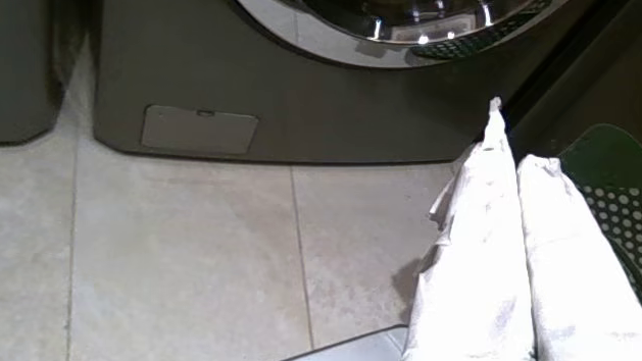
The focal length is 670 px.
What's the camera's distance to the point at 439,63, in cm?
The camera is 102.8 centimetres from the point at 439,63.
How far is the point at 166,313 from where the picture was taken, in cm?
About 102.5 centimetres from the camera.
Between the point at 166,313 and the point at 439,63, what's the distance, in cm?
~55.3 centimetres
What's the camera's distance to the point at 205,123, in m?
It's roughly 1.072 metres from the lens.
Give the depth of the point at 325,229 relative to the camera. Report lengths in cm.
117.3 centimetres, roughly.
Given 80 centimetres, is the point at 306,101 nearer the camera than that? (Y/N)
N
